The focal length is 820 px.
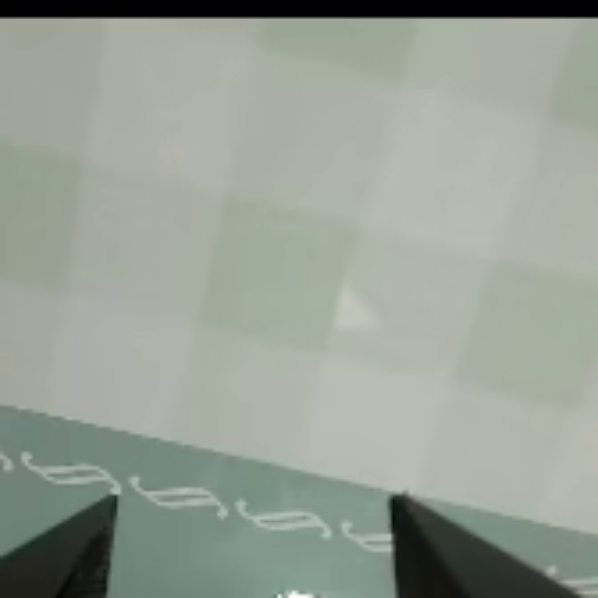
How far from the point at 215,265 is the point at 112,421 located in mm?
63

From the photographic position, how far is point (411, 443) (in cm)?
26.4

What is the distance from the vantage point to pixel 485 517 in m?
0.274

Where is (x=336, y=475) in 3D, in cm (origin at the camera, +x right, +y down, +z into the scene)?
(1.2, 5.8, 26.7)

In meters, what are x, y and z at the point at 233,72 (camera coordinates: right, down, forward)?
(-0.018, -0.061, 0.227)

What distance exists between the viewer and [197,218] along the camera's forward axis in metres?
0.238

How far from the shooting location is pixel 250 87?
0.228 m

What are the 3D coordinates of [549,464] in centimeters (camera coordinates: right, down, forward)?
(8.1, 5.4, 26.8)

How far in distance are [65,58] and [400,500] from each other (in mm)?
146

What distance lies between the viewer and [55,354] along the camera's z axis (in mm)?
250

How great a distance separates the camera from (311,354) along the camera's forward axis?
0.253 metres

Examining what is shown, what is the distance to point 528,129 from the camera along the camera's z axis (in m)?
0.235

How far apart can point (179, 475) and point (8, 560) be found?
0.119m

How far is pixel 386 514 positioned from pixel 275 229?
4.10 inches

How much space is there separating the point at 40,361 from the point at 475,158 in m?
0.143

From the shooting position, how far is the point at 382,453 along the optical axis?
10.41 inches

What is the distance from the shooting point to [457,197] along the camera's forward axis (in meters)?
0.240

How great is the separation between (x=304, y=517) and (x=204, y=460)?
0.040m
